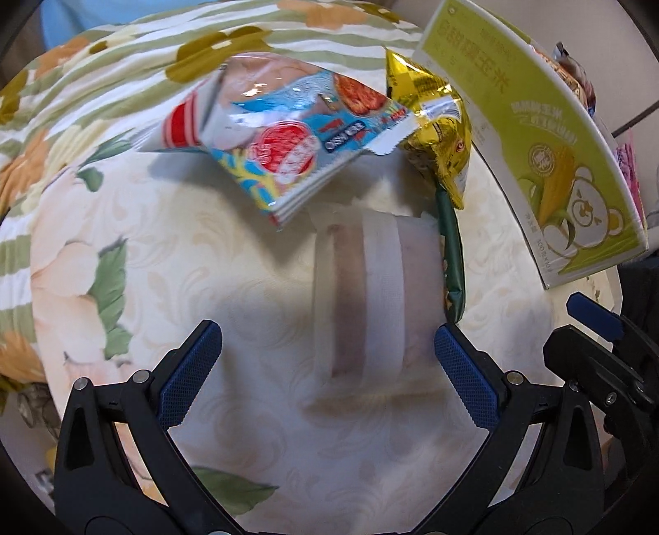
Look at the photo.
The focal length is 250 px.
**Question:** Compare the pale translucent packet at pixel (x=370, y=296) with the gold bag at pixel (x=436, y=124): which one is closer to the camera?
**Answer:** The pale translucent packet

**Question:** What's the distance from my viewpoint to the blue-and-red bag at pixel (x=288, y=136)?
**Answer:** 8.5 cm

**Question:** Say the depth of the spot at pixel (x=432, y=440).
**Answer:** 12.1 cm

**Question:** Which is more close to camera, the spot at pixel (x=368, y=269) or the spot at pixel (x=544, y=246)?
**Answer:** The spot at pixel (x=368, y=269)

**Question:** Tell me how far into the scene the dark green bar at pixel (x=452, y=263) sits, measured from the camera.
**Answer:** 11.5 cm

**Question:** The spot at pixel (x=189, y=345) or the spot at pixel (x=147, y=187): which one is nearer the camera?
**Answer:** The spot at pixel (x=189, y=345)

